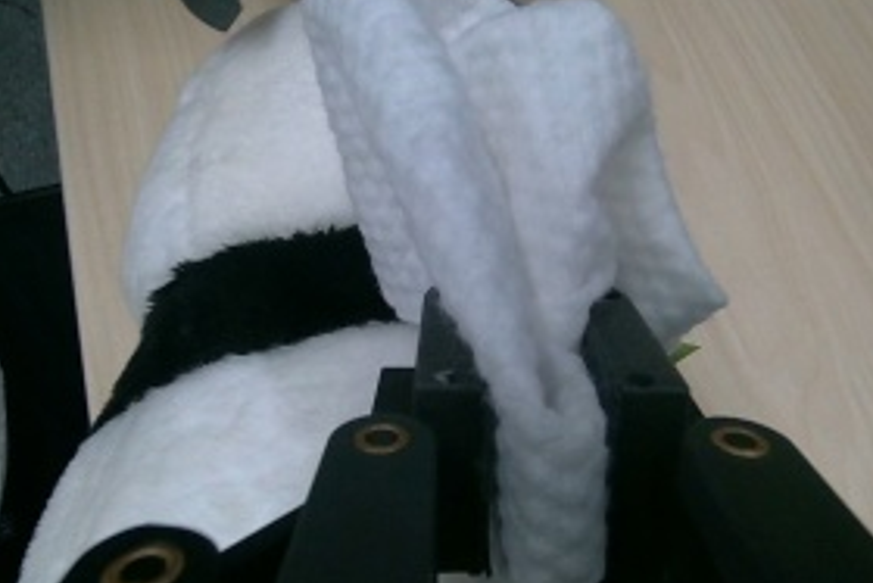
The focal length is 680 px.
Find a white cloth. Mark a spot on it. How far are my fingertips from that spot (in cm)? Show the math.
Where the fingertips would meet: at (505, 320), depth ≈ 11.2 cm
White cloth: at (487, 95), depth ≈ 9.4 cm
Ahead = object depth − fingertip depth = 9.4 − 11.2 = -1.8 cm
Right of the fingertips ≈ -0.4 cm
Down from the fingertips ≈ -3.2 cm
Total distance = √(ahead² + right² + down²) = √((-1.8)² + (-0.4)² + (-3.2)²) = 3.7 cm
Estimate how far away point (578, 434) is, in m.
0.078
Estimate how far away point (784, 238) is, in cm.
26.1
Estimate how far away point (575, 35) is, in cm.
9.4
